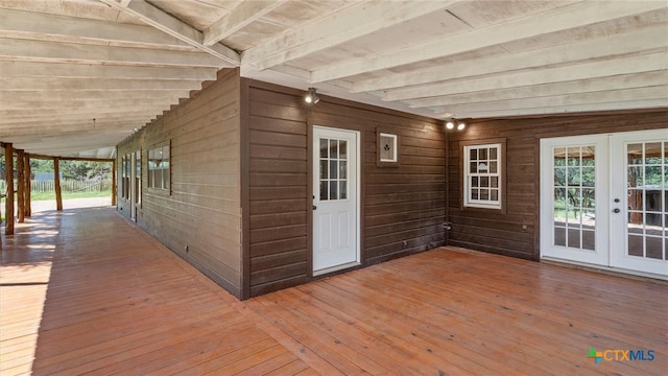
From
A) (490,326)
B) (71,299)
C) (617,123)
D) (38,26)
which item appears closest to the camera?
(38,26)

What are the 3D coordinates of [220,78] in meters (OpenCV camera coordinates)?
(-1.35, -1.30, 3.91)

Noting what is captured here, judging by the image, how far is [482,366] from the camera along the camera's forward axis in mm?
2291

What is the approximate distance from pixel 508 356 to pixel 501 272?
2373 mm

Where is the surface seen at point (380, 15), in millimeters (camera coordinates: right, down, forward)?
(299, -1110, 2113)

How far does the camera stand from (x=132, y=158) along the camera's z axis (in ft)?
30.3

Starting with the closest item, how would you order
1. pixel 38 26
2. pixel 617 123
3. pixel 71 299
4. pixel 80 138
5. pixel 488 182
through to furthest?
pixel 38 26 → pixel 71 299 → pixel 617 123 → pixel 488 182 → pixel 80 138

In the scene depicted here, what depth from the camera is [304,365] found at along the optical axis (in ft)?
7.54

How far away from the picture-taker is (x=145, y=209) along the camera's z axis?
7559mm

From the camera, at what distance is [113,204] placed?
48.9 ft

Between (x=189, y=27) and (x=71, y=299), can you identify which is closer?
(x=189, y=27)

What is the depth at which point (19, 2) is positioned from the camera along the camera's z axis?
2.02 metres

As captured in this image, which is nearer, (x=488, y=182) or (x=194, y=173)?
(x=194, y=173)

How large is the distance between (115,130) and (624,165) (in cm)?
957

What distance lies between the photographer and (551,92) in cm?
365

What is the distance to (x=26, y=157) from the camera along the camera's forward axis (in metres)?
10.6

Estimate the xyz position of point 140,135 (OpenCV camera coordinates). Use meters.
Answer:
(-4.82, -1.31, 8.19)

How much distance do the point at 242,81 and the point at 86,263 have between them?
377cm

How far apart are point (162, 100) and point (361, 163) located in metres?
3.15

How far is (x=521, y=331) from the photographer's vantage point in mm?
2793

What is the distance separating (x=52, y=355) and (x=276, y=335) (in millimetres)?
1601

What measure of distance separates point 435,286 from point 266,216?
2163mm
